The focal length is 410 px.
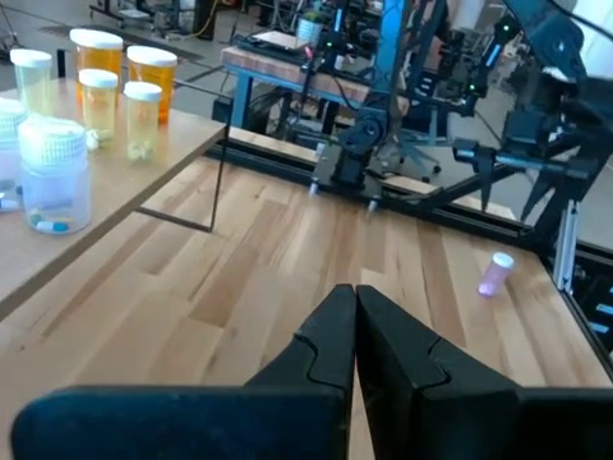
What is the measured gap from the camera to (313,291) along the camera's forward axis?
48.7cm

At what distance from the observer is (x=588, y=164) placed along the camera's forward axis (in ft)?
1.82

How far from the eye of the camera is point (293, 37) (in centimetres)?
191.6

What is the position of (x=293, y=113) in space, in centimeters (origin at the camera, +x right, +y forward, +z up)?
(-8.5, 269.0, 75.6)

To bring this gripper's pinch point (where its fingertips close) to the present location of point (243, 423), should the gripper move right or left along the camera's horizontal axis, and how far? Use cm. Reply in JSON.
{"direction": "left", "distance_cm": 2.0}

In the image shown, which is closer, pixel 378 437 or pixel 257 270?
pixel 378 437

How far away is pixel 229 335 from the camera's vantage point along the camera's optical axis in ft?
1.33

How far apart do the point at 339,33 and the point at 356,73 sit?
6.67 inches

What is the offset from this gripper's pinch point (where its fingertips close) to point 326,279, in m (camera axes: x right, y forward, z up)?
(0.010, 0.406, -0.041)

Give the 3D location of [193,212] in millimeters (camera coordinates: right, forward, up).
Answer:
(-154, 573, 23)

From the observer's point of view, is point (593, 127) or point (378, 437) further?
point (593, 127)

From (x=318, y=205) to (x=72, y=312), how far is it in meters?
0.39

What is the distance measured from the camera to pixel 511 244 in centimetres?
71.2

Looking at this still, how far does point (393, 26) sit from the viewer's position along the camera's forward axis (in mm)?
589

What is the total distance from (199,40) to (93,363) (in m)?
5.35

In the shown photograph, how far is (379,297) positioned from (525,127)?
1.894ft

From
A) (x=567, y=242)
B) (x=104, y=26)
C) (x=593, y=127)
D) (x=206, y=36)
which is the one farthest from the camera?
(x=206, y=36)

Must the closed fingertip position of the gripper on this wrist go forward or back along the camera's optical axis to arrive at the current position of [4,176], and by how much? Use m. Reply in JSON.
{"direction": "forward", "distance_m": 0.134}

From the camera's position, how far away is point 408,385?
6.2cm

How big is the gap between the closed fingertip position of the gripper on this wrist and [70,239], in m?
0.21

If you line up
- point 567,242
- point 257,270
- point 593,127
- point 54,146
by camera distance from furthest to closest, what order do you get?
point 567,242 > point 593,127 > point 257,270 > point 54,146

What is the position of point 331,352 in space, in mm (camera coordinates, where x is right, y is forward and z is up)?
(4, 68, -20)

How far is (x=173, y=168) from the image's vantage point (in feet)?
1.17

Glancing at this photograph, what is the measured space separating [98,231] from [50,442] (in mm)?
259

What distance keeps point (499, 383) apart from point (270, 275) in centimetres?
44.5

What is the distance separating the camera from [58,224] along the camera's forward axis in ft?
0.81

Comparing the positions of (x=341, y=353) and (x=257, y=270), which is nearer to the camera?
(x=341, y=353)
